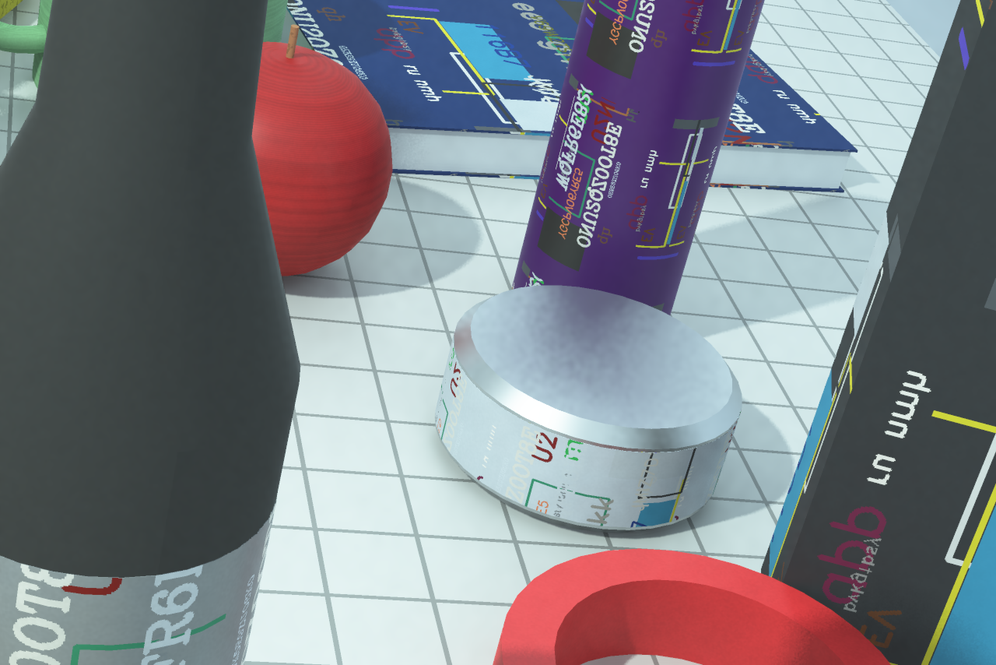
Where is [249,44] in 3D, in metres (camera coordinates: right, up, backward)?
(-0.035, 0.041, -0.279)

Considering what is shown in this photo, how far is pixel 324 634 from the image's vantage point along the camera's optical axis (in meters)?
0.480

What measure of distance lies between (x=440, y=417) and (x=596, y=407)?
5.2 centimetres

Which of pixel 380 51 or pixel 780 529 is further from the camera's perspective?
pixel 380 51

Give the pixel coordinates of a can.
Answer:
(587, 408)

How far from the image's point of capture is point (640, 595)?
1.605ft

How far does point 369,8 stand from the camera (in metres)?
0.803

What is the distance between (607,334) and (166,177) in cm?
30.3

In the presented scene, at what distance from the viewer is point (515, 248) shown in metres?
0.686

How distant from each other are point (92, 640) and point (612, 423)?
0.804 feet

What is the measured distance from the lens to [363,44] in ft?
2.518

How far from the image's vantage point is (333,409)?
0.569m

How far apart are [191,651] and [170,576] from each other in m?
0.018

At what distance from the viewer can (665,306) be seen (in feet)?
2.083

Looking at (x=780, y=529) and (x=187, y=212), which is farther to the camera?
(x=780, y=529)

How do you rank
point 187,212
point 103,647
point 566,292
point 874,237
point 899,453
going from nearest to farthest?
point 187,212, point 103,647, point 899,453, point 566,292, point 874,237

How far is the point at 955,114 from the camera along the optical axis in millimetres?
436

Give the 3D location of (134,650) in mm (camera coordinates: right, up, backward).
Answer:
(-57, -50, -306)
